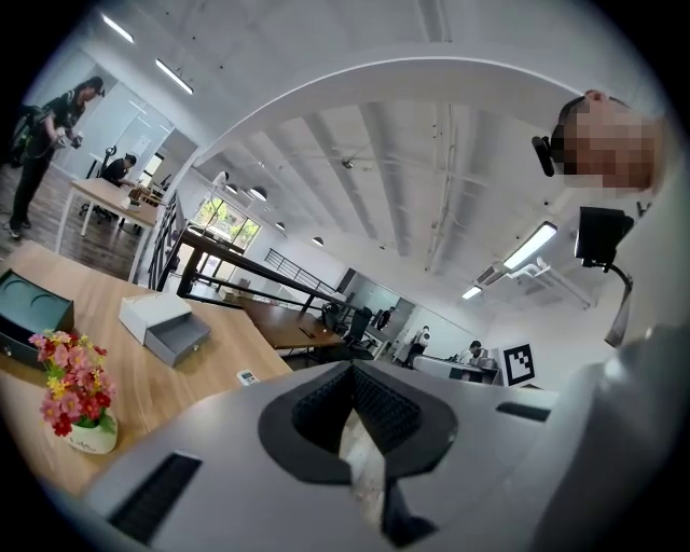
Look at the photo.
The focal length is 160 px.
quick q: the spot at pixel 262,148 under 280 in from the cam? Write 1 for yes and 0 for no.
1
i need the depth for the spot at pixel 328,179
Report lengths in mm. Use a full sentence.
The camera sees the spot at pixel 328,179 at a depth of 3992 mm.
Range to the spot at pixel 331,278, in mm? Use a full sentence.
From where the picture was taken, the spot at pixel 331,278 is about 6473 mm away.
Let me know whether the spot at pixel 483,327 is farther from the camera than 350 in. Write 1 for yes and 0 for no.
0
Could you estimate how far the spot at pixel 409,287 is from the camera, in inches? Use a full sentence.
The range from the camera to the spot at pixel 409,287 is 220.5 in.
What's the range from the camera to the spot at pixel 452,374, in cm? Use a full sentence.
The range from the camera to the spot at pixel 452,374 is 18.5 cm.
